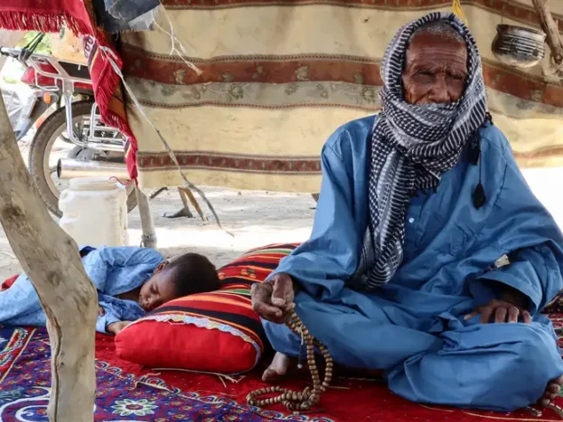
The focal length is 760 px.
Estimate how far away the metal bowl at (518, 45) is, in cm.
377.5
